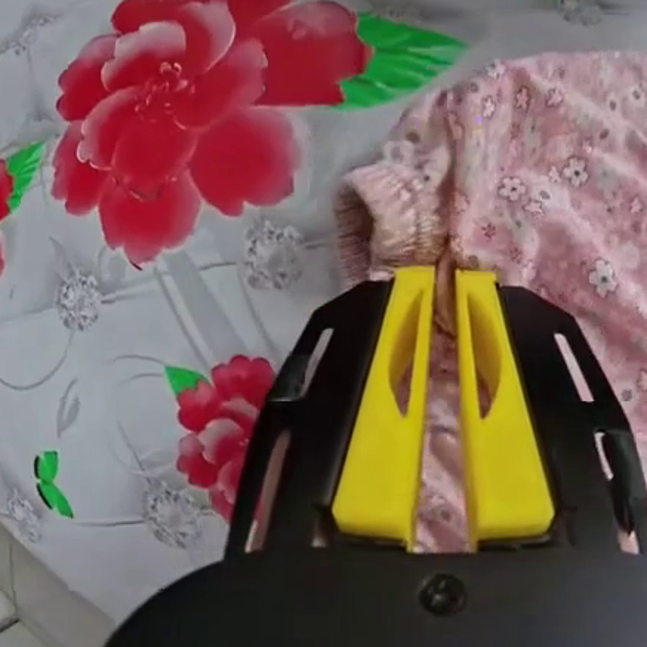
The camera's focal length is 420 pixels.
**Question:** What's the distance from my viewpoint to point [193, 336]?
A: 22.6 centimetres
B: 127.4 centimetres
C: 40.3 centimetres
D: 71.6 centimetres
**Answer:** A: 22.6 centimetres

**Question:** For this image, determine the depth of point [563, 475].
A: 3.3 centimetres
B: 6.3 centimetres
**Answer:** B: 6.3 centimetres

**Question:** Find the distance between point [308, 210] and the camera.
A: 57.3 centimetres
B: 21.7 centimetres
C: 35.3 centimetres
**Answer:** B: 21.7 centimetres

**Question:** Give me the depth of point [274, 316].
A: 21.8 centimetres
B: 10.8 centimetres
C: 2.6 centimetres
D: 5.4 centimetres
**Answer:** A: 21.8 centimetres

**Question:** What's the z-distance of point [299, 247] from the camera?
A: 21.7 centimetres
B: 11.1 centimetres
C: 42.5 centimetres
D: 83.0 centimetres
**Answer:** A: 21.7 centimetres

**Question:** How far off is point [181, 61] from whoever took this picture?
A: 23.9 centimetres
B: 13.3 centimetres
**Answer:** A: 23.9 centimetres

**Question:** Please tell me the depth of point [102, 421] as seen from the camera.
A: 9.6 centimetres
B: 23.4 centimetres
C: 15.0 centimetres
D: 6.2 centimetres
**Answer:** B: 23.4 centimetres

